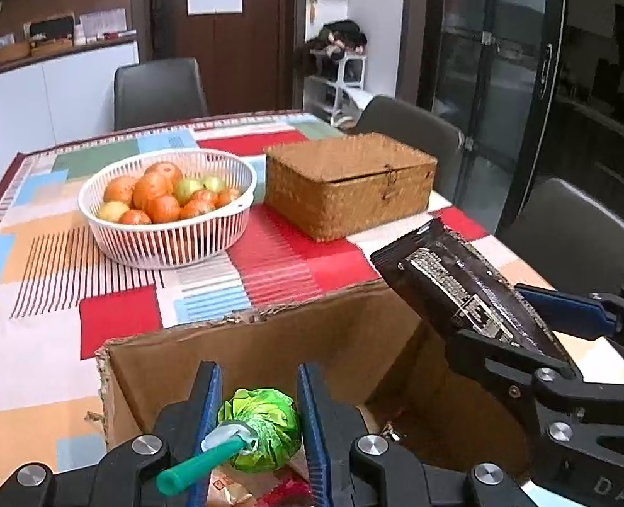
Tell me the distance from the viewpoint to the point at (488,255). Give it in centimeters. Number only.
55.5
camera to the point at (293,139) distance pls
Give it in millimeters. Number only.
911
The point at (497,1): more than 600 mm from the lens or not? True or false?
true
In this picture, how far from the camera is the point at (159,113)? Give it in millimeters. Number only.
1413
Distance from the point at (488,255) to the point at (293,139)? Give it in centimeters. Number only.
55.0
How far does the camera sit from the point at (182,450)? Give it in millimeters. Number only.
76
